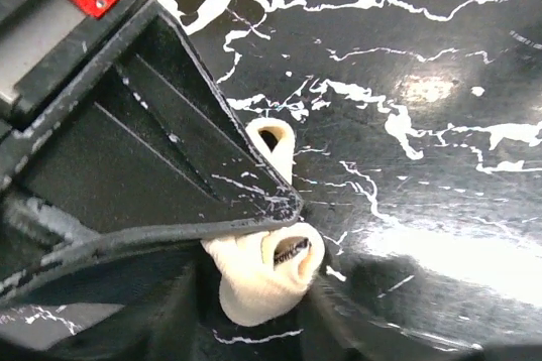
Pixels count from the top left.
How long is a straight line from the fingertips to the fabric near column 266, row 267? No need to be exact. I estimate 3 centimetres.
